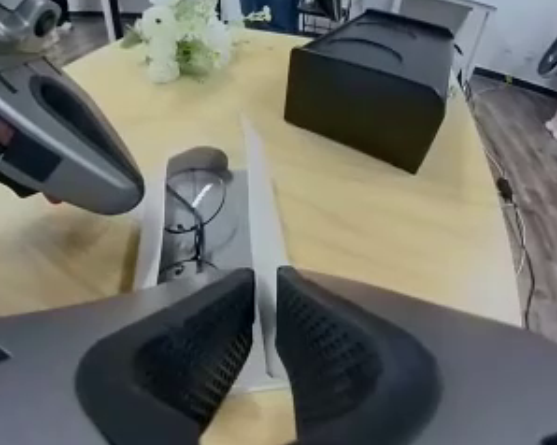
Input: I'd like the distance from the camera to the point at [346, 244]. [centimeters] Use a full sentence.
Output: Looking through the camera, the point at [346, 244] is about 20.8 centimeters away.
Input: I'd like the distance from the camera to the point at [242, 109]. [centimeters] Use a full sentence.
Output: Looking through the camera, the point at [242, 109] is about 29.8 centimeters away.
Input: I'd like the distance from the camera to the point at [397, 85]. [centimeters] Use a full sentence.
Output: Looking through the camera, the point at [397, 85] is about 19.9 centimeters away.
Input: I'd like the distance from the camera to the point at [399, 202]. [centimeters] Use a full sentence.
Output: Looking through the camera, the point at [399, 202] is about 23.2 centimeters away.
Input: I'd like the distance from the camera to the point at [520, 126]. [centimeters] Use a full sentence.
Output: Looking through the camera, the point at [520, 126] is about 183.1 centimeters away.
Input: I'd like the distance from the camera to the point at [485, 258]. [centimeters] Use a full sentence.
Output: Looking through the camera, the point at [485, 258] is about 20.3 centimeters away.
